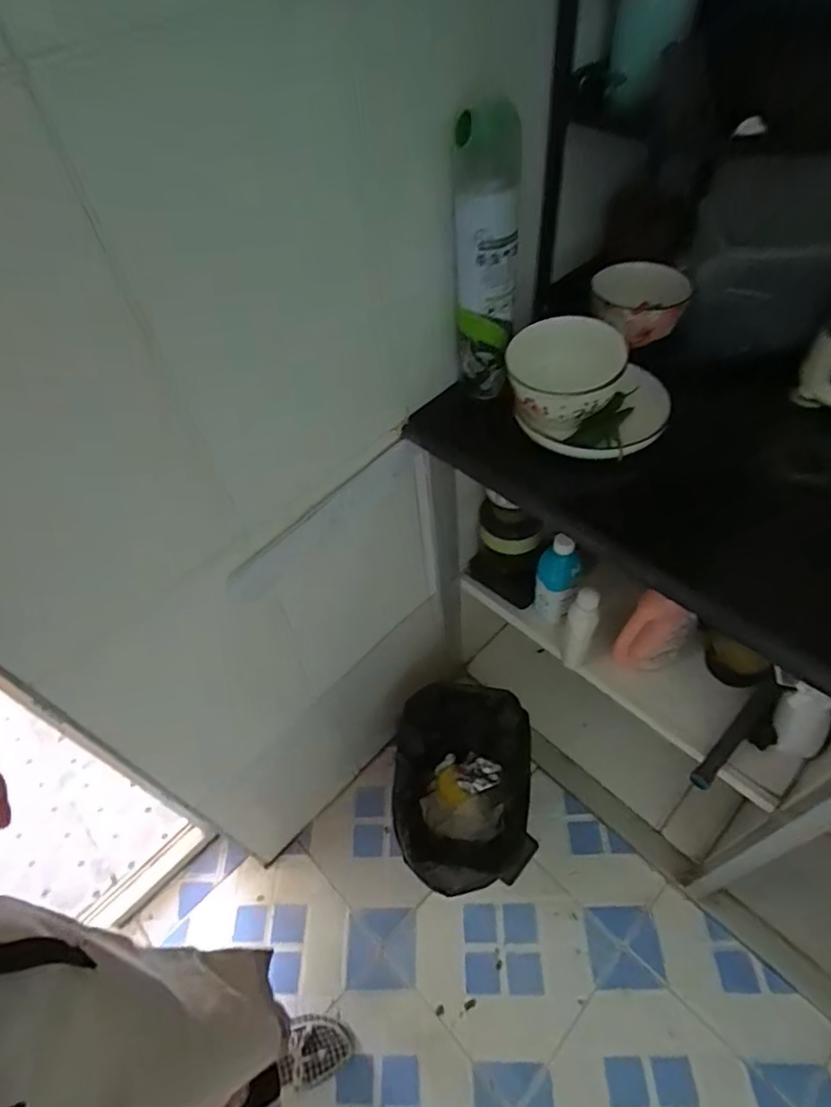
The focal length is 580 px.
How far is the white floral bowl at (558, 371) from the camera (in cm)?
66.2
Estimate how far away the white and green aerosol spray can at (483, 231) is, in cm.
62.9
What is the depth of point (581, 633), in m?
0.864
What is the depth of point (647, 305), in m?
0.707
